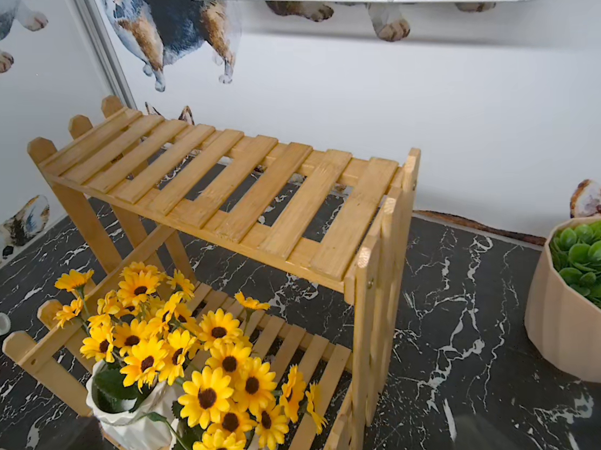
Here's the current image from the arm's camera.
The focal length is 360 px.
Which vertical rule-of-thirds line is the beige pot at (594, 345) farther from: left or right? left
If the image were rotated 180 degrees, which side would the beige pot at (594, 345) be on, left or right? left
